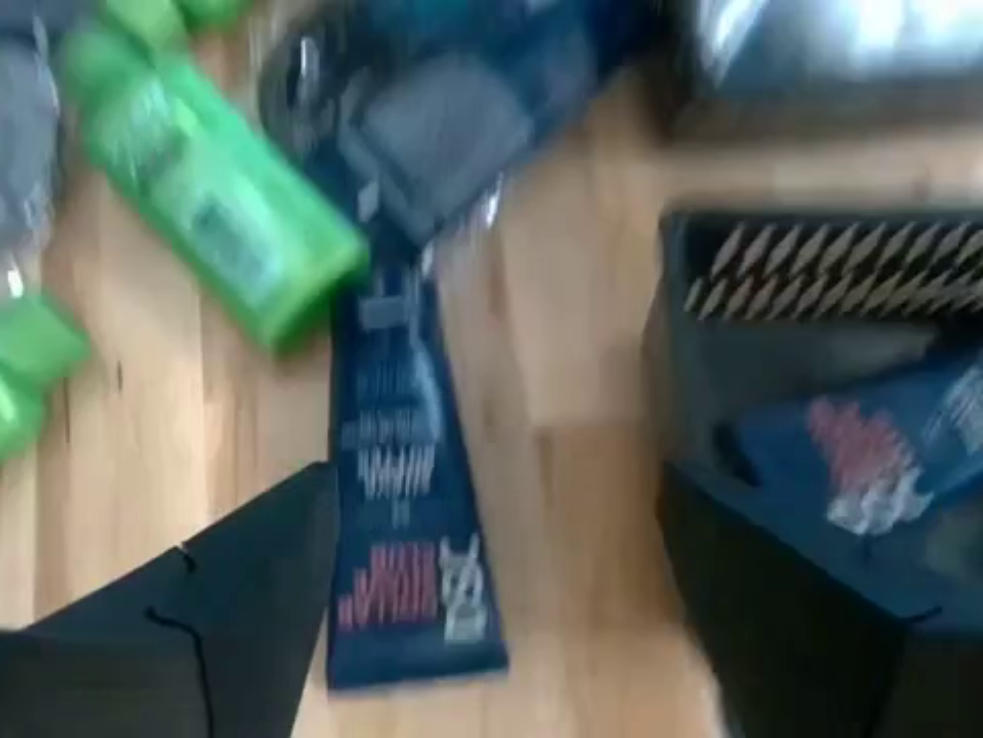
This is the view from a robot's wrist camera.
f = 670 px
[request] How far left/right must the TCP travel to sit in line with the dark blue packet near x=414, y=603? Roughly is fine. Write numbers in words.
[reply] Left two centimetres
[request] How far away does the dark blue packet near x=414, y=603 sit from the point where this was shot? Roughly is fine. Write numbers in words.
[reply] Sixteen centimetres
[request] How far should the hand move laterally to line up with the blue tube near x=881, y=449? Roughly is fine. Write numbers in words.
[reply] Right ten centimetres
[request] Should the arm shift up or down, in the image from its camera, to be aimed at the dark blue packet near x=414, y=603?
[reply] Down
[request] gripper pushed 3 centimetres where it points... still short of the blue tube near x=881, y=449? (Y/N)
[reply] Y
